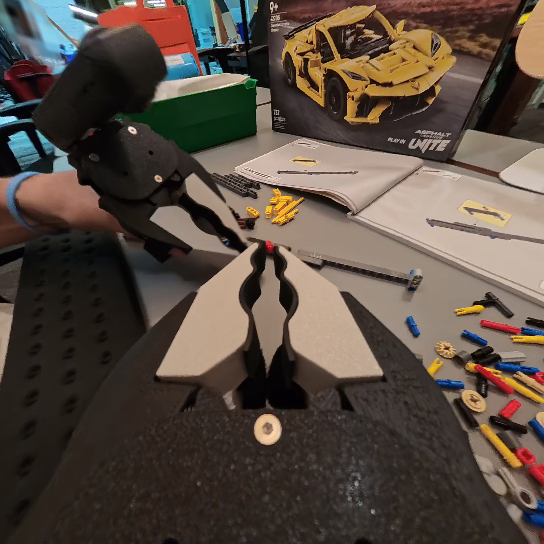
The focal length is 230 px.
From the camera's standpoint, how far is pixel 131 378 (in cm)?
6.4

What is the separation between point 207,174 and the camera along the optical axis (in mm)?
222

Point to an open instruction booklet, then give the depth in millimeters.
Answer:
(338, 176), 358 millimeters

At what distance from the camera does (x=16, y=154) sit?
91.00 inches

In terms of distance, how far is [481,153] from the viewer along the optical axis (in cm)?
39.2

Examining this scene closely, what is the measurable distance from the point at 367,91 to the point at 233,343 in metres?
0.494

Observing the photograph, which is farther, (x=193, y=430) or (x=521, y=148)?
(x=521, y=148)

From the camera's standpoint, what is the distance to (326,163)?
0.413 meters

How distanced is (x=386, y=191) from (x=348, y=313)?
306 millimetres

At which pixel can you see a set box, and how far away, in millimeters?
(382, 73), 366 millimeters

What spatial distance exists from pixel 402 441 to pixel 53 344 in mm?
244

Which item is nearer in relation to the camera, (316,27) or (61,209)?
(61,209)

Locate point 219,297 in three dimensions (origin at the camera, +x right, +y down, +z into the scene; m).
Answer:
(-0.021, 0.010, 0.093)

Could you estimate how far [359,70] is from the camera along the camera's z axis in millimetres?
383

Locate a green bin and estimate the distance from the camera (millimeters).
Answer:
[200,114], 466 millimeters

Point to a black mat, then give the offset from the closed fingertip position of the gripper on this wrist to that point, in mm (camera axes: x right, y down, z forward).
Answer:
(59, 323), offset (-182, 60, 44)

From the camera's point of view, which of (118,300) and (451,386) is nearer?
(451,386)

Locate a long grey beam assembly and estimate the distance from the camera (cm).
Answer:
(362, 269), 23.0 cm

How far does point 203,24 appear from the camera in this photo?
4590mm

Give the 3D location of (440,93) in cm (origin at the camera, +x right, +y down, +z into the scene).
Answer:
(24.8, -26.3, 33.6)

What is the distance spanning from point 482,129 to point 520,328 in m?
1.547

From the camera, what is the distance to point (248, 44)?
89.99 inches

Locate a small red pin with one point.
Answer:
(268, 246)
